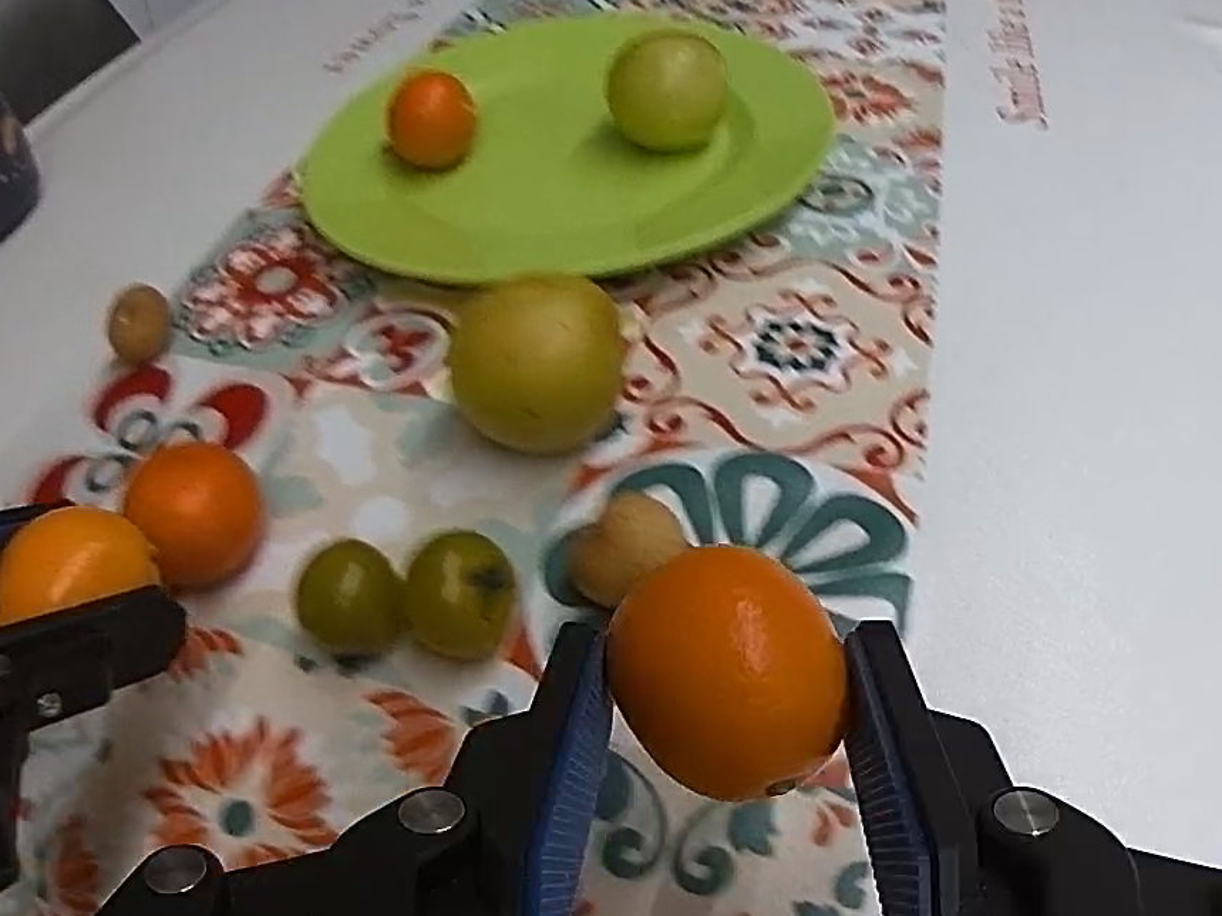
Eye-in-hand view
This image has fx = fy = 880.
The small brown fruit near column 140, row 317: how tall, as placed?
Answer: Its top is 1.0 inches up.
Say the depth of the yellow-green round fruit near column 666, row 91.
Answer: Somewhere near 12.7 inches.
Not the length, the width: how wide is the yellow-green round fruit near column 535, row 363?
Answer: 1.8 inches
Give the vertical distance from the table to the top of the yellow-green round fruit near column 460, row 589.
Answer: It reaches 1.0 inches.
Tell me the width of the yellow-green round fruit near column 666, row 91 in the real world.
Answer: Maybe 1.9 inches.
